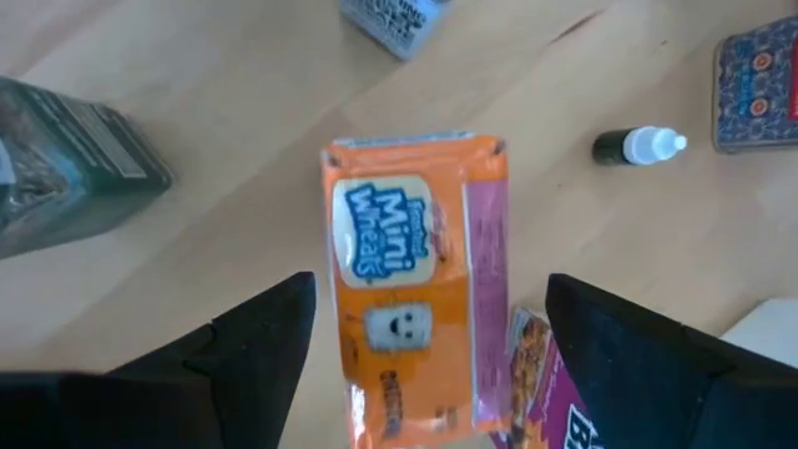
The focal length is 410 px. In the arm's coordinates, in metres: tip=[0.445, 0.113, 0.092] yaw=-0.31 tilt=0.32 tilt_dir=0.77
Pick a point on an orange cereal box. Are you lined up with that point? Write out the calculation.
Orange cereal box: at (414, 187)
Spot straight below the gripper: (435, 292)
Gap right in the picture: about -0.011 m
Gap up in the picture: about 0.028 m
Picture right, in the arm's axes = (cos(yaw), sin(yaw)) = (cos(-0.31), sin(-0.31)) = (0.952, -0.305)
Picture up, in the arm's axes = (-sin(yaw), cos(yaw)) = (0.305, 0.952)
Move = gap right * picture right + gap up * picture up = -0.011 * (0.952, -0.305) + 0.028 * (0.305, 0.952) = (-0.002, 0.030) m
Target = tip + move = (0.445, 0.113) + (-0.002, 0.030) = (0.443, 0.143) m
Length of the move = sqrt((-0.002)^2 + 0.030^2) = 0.030 m
Lined up (within 0.02 m)? 0.030 >= 0.02, so no
